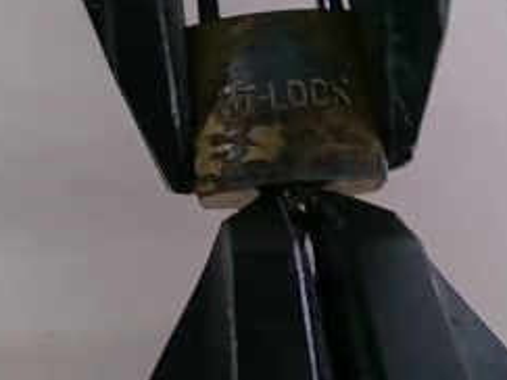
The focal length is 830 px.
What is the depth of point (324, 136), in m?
0.096
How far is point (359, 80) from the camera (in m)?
0.099
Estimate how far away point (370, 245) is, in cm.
7.5
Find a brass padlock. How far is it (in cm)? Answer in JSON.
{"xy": [284, 113], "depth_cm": 9.7}
